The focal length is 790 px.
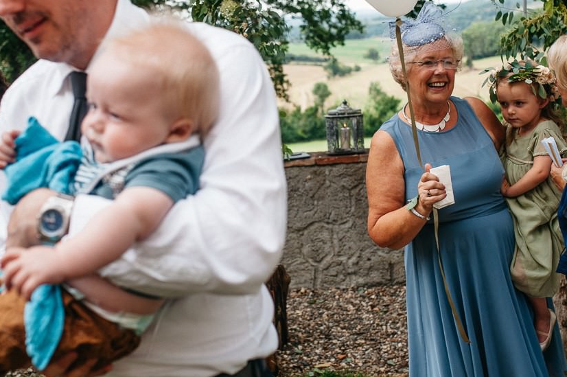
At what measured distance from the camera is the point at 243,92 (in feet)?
4.53

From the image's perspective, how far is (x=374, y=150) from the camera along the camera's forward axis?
2.98 meters

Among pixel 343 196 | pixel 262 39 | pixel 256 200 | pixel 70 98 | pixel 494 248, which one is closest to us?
pixel 256 200

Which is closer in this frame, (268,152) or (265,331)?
(268,152)

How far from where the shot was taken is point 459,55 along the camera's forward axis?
9.87ft

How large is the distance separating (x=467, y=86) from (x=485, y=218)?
17.3 ft

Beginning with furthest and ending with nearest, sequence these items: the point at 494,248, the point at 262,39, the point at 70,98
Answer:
the point at 262,39 → the point at 494,248 → the point at 70,98

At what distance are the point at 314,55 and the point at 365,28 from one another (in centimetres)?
96

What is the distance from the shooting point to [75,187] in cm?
139

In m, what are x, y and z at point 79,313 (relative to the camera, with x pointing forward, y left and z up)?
(1.30, 0.34, -0.21)

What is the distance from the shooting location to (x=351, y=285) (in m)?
6.22

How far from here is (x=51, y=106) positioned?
1600mm

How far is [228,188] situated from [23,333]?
44 cm

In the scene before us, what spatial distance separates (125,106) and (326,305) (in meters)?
4.76

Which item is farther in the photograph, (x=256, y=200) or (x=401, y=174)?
(x=401, y=174)

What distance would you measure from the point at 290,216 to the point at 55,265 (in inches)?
194

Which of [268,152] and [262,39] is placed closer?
[268,152]

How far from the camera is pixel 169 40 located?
1.32 metres

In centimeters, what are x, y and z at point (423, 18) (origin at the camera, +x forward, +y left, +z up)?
(303, -54, 66)

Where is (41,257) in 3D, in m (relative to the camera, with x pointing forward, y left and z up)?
(1.26, 0.39, -0.11)

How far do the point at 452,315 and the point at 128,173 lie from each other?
197 cm

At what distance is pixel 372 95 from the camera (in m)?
8.56

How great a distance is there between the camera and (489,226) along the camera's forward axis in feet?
9.70
